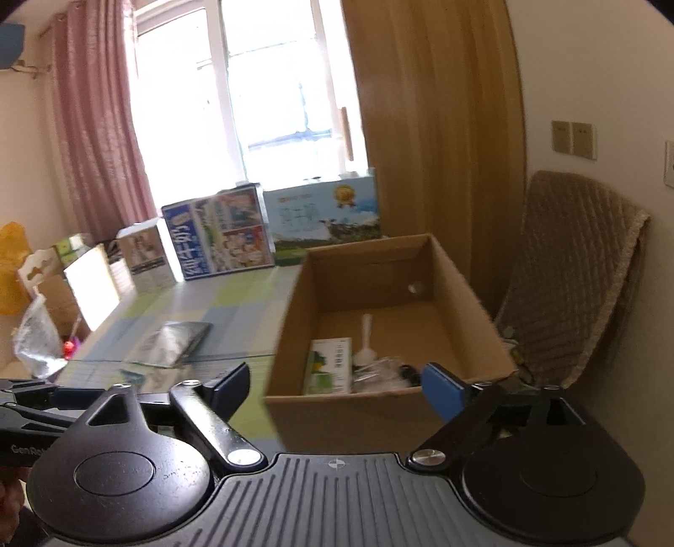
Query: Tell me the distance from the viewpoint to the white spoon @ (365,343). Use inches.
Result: 18.5
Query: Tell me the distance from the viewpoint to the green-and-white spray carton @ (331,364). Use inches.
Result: 15.8
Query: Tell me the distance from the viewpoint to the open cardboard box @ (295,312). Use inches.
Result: 15.3
